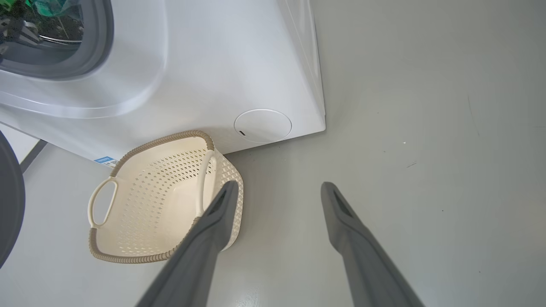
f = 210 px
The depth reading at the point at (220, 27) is 221 mm.
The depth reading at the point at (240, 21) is 216 mm.
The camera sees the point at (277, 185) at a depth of 409 mm.
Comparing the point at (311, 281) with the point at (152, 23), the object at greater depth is the point at (311, 281).
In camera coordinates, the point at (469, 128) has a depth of 311 mm.
